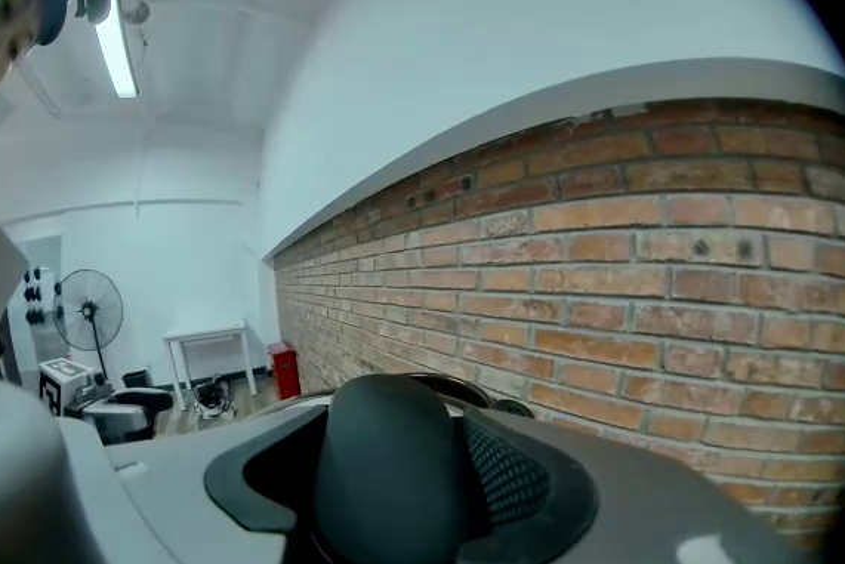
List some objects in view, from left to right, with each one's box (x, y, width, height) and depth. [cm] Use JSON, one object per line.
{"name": "small white table", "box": [163, 320, 93, 90], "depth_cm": 192.8}
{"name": "red box", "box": [268, 342, 32, 58], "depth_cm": 186.5}

